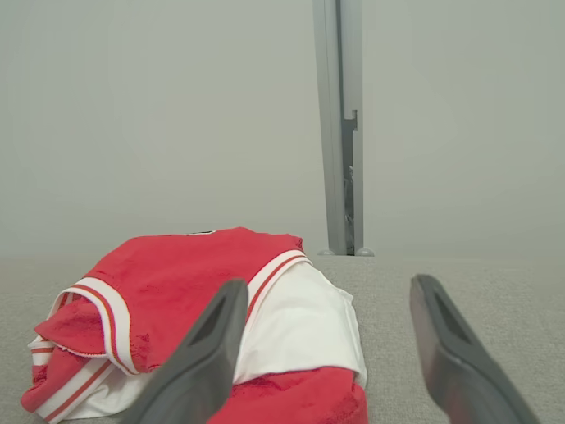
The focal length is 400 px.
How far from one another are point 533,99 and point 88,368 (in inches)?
26.48

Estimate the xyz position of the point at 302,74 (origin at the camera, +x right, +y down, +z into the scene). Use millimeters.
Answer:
(33, -222, 682)

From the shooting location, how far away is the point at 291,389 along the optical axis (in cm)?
22.8

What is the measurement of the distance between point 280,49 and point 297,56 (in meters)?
0.030

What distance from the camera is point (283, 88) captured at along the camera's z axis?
0.698 metres

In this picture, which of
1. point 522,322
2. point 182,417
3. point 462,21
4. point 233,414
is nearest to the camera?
point 182,417

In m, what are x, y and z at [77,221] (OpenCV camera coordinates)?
(-0.423, 0.023, 0.883)

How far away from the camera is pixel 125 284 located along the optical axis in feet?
0.982

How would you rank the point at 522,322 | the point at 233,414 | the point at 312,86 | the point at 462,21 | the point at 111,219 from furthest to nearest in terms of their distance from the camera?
the point at 111,219, the point at 312,86, the point at 462,21, the point at 522,322, the point at 233,414

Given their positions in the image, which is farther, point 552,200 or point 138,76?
point 138,76

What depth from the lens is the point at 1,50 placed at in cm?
79.4

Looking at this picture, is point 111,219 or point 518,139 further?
point 111,219

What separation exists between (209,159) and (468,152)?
453 mm

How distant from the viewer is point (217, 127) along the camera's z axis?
2.447ft

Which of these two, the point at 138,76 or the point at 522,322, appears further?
the point at 138,76

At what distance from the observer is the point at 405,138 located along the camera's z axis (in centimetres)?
67.6

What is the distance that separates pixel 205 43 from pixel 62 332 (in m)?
0.557

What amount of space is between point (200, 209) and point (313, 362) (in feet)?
1.971

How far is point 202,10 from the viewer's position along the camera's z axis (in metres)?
0.688

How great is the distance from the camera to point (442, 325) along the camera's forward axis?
80 millimetres

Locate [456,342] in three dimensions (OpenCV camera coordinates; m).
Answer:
(0.034, 0.026, 0.076)

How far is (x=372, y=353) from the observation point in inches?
11.22

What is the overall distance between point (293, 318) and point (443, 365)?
205mm
